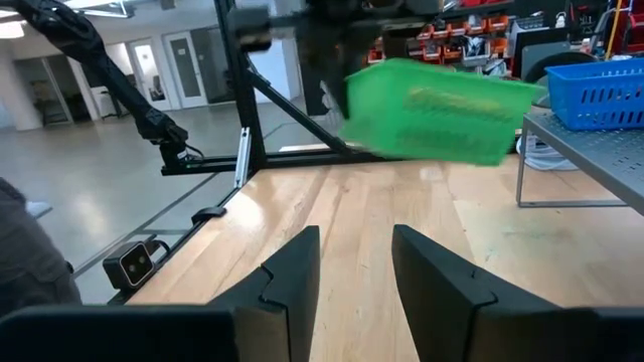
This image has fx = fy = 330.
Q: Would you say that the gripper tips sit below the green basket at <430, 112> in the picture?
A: Yes.
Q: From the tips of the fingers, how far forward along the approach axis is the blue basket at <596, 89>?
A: Projected onto the approach axis, the distance from the fingertips to the blue basket at <596, 89> comes to 25.0 centimeters.
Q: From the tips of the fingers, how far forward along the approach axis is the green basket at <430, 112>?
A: Projected onto the approach axis, the distance from the fingertips to the green basket at <430, 112> comes to 11.2 centimeters.
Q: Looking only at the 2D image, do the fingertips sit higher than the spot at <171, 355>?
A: Yes.
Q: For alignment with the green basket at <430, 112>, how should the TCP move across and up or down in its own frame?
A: In the gripper's frame, pointing the fingers straight at the green basket at <430, 112> calls for a shift of 5.6 centimeters right and 2.5 centimeters up.
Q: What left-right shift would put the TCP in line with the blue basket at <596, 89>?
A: To be in line with the blue basket at <596, 89>, the fingertips should slide 27.1 centimeters right.
